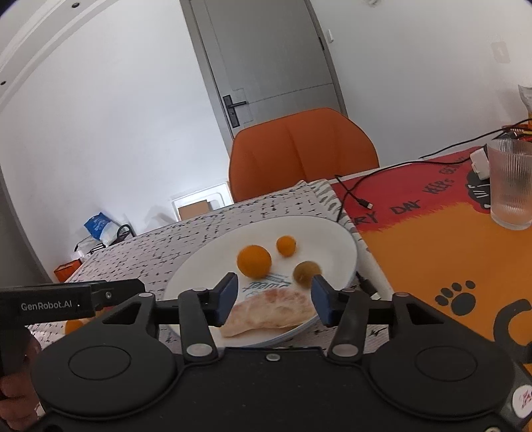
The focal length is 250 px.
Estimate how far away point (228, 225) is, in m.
0.443
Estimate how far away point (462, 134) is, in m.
0.579
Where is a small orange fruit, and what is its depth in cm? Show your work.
Pixel: (253, 260)
Edges: (236, 262), (271, 262)
Apparent size = 271 − 236 = 35 px
Actual size ≈ 3.8 cm
Depth = focal length × actual size / apparent size = 250 × 3.8 / 35 = 27.1 cm
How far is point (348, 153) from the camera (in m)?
0.738
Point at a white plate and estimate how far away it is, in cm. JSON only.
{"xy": [326, 243], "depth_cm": 26.2}
